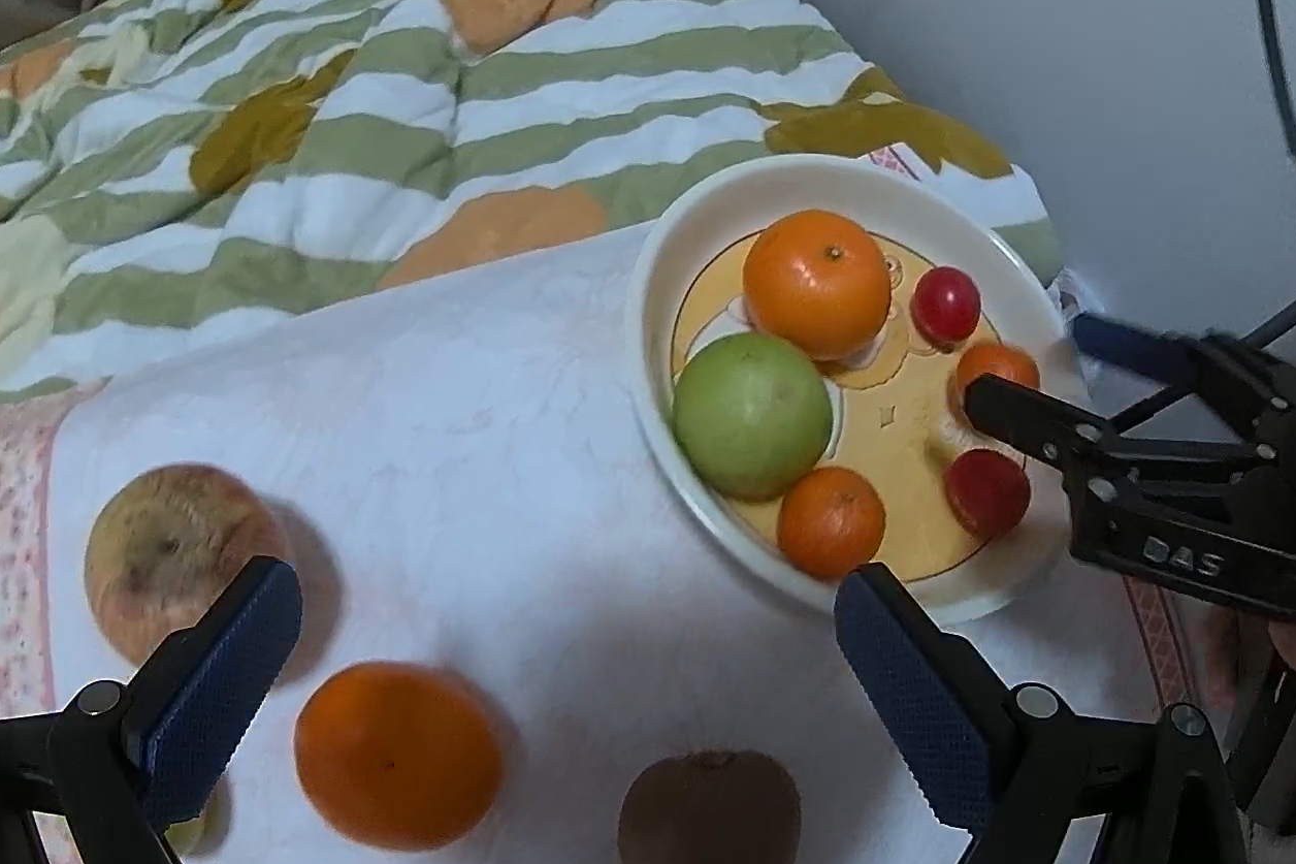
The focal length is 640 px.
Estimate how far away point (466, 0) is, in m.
0.624
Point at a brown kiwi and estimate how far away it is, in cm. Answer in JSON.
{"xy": [710, 825], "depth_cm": 13.7}
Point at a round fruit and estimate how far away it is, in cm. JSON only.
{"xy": [750, 401], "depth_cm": 18.2}
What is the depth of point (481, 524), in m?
0.215
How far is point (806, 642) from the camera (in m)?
0.196
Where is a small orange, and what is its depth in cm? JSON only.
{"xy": [395, 745], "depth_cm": 13.9}
